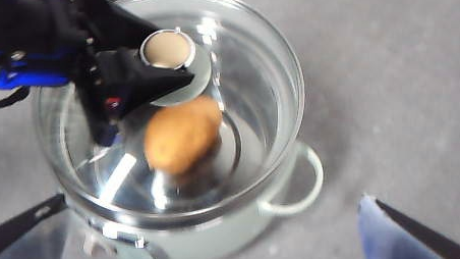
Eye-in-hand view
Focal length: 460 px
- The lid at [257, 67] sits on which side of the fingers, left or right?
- right
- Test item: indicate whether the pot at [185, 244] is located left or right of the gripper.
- left
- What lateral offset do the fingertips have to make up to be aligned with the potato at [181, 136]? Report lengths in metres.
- 0.032 m left
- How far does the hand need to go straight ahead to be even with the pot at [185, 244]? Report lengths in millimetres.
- roughly 221 mm
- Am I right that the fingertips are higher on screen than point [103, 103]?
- no
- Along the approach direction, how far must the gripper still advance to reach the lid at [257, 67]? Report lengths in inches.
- roughly 13.2 in
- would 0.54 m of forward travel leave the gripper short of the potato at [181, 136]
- no
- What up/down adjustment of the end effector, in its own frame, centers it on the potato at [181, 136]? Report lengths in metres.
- 0.109 m down
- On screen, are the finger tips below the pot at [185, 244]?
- no
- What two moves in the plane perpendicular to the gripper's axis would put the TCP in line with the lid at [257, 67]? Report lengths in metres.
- 0.045 m right, 0.049 m down
